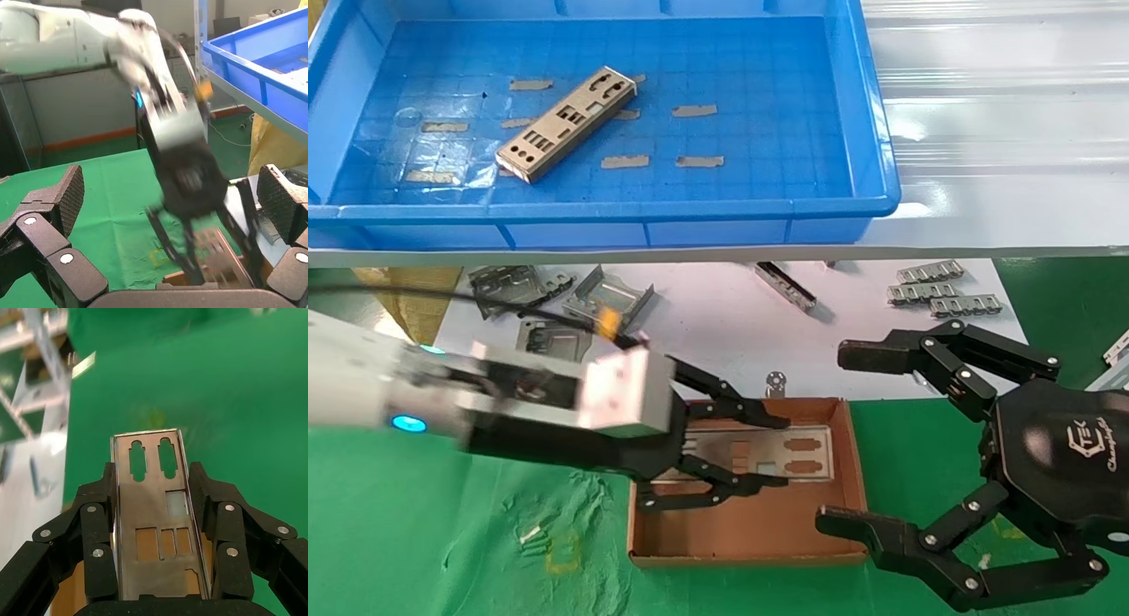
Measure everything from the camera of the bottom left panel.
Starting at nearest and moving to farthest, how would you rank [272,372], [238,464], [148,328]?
[238,464]
[272,372]
[148,328]

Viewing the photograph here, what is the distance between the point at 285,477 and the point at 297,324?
39.4 cm

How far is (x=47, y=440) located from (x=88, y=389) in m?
0.165

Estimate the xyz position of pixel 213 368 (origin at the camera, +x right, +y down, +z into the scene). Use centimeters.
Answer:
(11.3, -17.9, 54.1)

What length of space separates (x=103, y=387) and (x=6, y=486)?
0.952 feet

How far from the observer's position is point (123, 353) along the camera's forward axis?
0.620m

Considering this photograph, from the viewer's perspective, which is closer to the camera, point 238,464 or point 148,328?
point 238,464

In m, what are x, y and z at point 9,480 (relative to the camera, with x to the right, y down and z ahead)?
(-0.309, 0.040, 0.573)

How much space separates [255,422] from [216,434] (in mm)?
63

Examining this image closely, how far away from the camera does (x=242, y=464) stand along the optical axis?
0.396 metres

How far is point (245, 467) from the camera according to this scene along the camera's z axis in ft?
1.283

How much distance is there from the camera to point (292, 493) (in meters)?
0.358

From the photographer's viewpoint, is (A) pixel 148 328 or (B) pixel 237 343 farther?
(A) pixel 148 328

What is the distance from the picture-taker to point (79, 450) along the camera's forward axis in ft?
1.490

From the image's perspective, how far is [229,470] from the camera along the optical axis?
1.285 feet

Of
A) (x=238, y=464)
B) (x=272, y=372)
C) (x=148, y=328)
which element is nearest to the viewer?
(x=238, y=464)

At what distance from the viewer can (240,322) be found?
2.059 feet

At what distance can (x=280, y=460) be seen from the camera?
15.42 inches

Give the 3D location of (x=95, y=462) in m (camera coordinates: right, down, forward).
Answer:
(-0.092, 0.002, 0.432)

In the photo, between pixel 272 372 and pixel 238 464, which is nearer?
pixel 238 464

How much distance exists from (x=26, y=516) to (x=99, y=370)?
0.333m

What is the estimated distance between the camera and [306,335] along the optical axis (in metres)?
0.564

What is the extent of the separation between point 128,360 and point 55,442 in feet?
0.798
